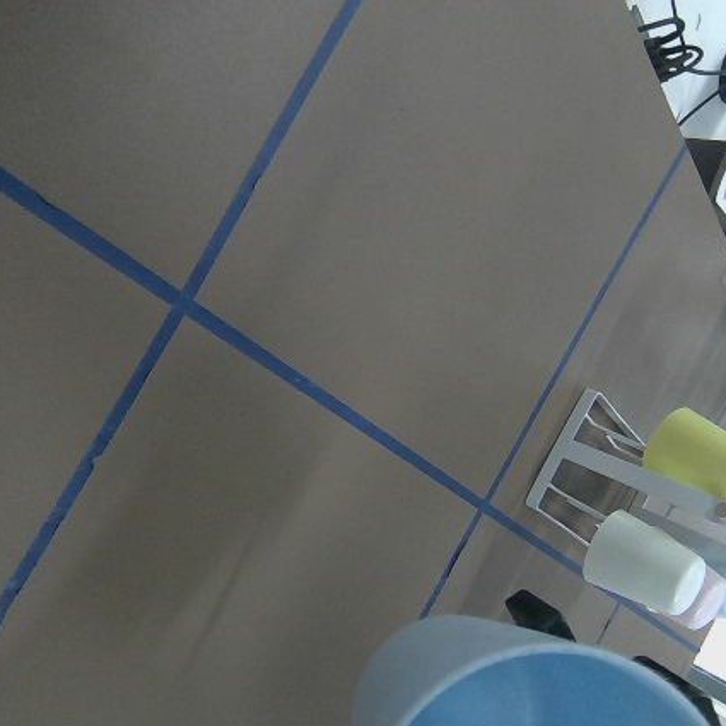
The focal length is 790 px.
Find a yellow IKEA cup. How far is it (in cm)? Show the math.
Position in the image: (689, 451)
Endpoints: (694, 486), (722, 429)
Size in pixels = sqrt((722 - 694)**2 + (486 - 429)**2) = 64 px
True size ~ 6.0 cm
Depth = focal length * true size / size in pixels = 790 * 6.0 / 64 = 74.1 cm
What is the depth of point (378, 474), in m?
0.619
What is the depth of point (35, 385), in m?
0.414
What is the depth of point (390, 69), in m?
0.499
